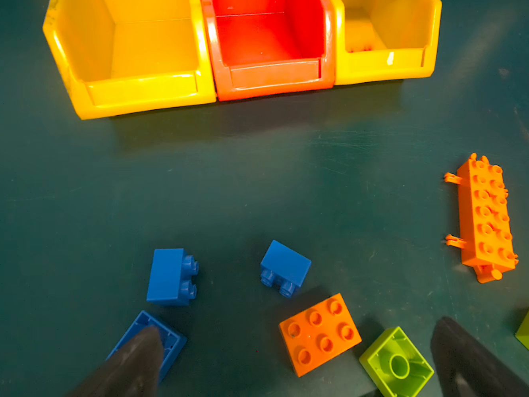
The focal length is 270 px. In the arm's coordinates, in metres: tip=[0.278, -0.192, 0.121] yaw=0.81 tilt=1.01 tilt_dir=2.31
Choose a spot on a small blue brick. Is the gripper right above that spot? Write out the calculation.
Small blue brick: pixel (284, 266)
Where the gripper would land: (272, 341)
Gap right in the image ~ 0.005 m
Gap up in the image ~ 0.041 m
Image right, in the arm's axes = (cos(yaw), sin(yaw)) = (cos(0.81), sin(0.81)) = (0.689, 0.724)
Image up, in the arm's axes = (-sin(yaw), cos(yaw)) = (-0.724, 0.689)
Move = gap right * image right + gap up * image up = 0.005 * (0.689, 0.724) + 0.041 * (-0.724, 0.689) = (-0.026, 0.032) m
Target = tip + move = (0.278, -0.192) + (-0.026, 0.032) = (0.252, -0.160) m
Distance to move = sqrt((-0.026)**2 + 0.032**2) = 0.041 m
Lined up (within 0.02 m)? 0.041 >= 0.02, so no
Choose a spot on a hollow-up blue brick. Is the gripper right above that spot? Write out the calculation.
Hollow-up blue brick: pixel (173, 339)
Where the gripper would land: (272, 341)
Gap right in the image ~ -0.064 m
Gap up in the image ~ 0.001 m
Image right, in the arm's axes = (cos(yaw), sin(yaw)) = (cos(0.81), sin(0.81)) = (0.689, 0.724)
Image up, in the arm's axes = (-sin(yaw), cos(yaw)) = (-0.724, 0.689)
Move = gap right * image right + gap up * image up = -0.064 * (0.689, 0.724) + 0.001 * (-0.724, 0.689) = (-0.045, -0.046) m
Target = tip + move = (0.278, -0.192) + (-0.045, -0.046) = (0.233, -0.238) m
Distance to move = sqrt((-0.045)**2 + (-0.046)**2) = 0.064 m
Lined up (within 0.02 m)? 0.064 >= 0.02, so no
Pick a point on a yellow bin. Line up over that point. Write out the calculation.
Yellow bin: pixel (123, 28)
Where the gripper would land: (272, 341)
Gap right in the image ~ -0.190 m
Gap up in the image ~ 0.308 m
Image right, in the arm's axes = (cos(yaw), sin(yaw)) = (cos(0.81), sin(0.81)) = (0.689, 0.724)
Image up, in the arm's axes = (-sin(yaw), cos(yaw)) = (-0.724, 0.689)
Move = gap right * image right + gap up * image up = -0.190 * (0.689, 0.724) + 0.308 * (-0.724, 0.689) = (-0.354, 0.075) m
Target = tip + move = (0.278, -0.192) + (-0.354, 0.075) = (-0.076, -0.117) m
Distance to move = sqrt((-0.354)**2 + 0.075**2) = 0.362 m
Lined up already (within 0.02 m)? 0.362 >= 0.02, so no
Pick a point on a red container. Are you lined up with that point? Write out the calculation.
Red container: pixel (266, 6)
Where the gripper would land: (272, 341)
Gap right in the image ~ -0.020 m
Gap up in the image ~ 0.359 m
Image right, in the arm's axes = (cos(yaw), sin(yaw)) = (cos(0.81), sin(0.81)) = (0.689, 0.724)
Image up, in the arm's axes = (-sin(yaw), cos(yaw)) = (-0.724, 0.689)
Move = gap right * image right + gap up * image up = -0.020 * (0.689, 0.724) + 0.359 * (-0.724, 0.689) = (-0.274, 0.233) m
Target = tip + move = (0.278, -0.192) + (-0.274, 0.233) = (0.004, 0.041) m
Distance to move = sqrt((-0.274)**2 + 0.233**2) = 0.360 m
Lined up (within 0.02 m)? 0.360 >= 0.02, so no
